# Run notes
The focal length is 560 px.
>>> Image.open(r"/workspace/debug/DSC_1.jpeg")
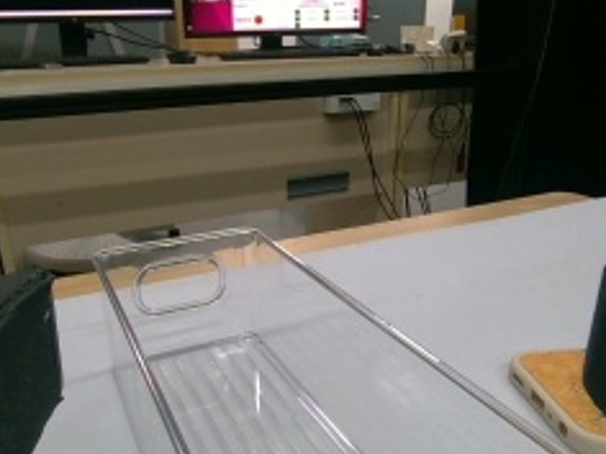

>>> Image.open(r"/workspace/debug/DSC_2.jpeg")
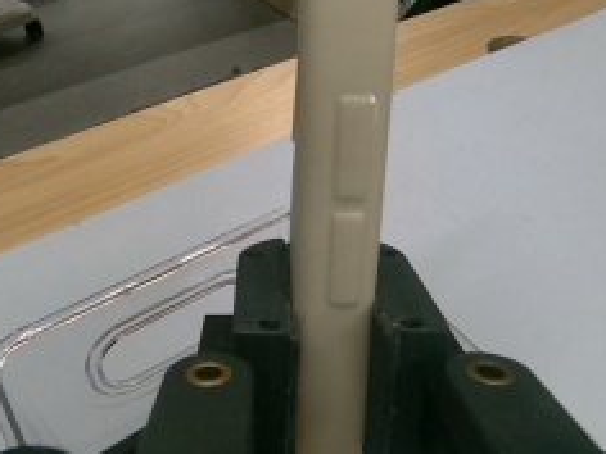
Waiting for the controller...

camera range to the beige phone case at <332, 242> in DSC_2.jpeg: 8 cm
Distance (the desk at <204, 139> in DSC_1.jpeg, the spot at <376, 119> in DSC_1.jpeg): 54 cm
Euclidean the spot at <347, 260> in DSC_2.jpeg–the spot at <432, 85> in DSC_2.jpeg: 29 cm
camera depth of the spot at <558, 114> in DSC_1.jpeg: 151 cm
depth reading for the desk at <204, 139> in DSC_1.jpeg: 150 cm
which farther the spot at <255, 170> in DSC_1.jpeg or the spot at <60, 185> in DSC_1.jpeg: The spot at <255, 170> in DSC_1.jpeg
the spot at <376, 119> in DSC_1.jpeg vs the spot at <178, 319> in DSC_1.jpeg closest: The spot at <178, 319> in DSC_1.jpeg
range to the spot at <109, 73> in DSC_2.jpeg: 150 cm
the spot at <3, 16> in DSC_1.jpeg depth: 153 cm
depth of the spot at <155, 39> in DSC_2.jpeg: 164 cm
